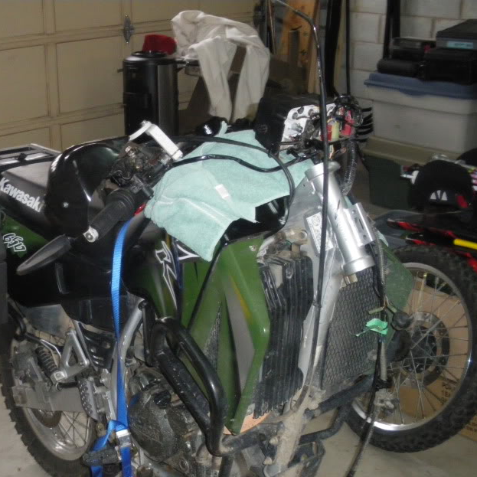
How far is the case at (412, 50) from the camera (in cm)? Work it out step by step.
Opposite edges: (391, 42), (434, 47)
Physical span ≈ 28.8 cm
Span in the image = √((434 - 391)² + (47 - 42)²) = 43 px
Focal length ≈ 810 px
Depth = focal length · physical span / span in the image = 810 · 28.8 / 43 = 542.5 cm
